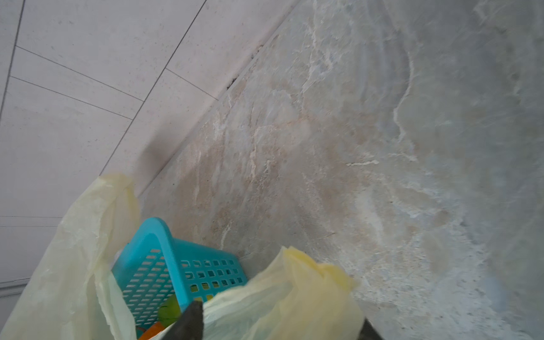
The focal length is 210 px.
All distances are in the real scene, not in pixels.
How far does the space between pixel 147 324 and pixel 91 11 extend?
0.359m

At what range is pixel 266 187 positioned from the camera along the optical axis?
0.837 ft

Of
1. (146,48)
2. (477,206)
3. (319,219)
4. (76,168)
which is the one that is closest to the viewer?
(477,206)

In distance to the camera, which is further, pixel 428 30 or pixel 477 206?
pixel 428 30

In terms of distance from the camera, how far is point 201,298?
164mm

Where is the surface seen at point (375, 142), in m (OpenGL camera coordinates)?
(0.091, 0.021, -0.189)

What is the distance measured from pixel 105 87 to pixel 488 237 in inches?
15.36

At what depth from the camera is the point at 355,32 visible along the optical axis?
218 mm

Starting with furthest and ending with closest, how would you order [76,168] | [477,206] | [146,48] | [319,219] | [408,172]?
1. [76,168]
2. [146,48]
3. [319,219]
4. [408,172]
5. [477,206]

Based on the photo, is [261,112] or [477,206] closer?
[477,206]

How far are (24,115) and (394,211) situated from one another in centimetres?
40.3

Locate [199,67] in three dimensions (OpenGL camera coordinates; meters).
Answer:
(-0.096, 0.126, -0.293)

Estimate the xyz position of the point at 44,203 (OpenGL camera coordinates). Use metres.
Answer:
(-0.389, -0.053, -0.363)

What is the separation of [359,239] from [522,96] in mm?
138

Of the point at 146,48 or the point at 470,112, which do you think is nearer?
the point at 470,112

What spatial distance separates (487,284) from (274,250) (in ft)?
0.560

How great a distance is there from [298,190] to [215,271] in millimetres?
113

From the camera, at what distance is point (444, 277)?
146 mm

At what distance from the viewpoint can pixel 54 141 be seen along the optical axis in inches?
11.34

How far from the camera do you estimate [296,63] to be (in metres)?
0.256

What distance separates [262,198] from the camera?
0.840 ft

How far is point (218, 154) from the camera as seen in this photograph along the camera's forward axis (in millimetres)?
322

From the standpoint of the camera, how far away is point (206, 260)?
0.207m
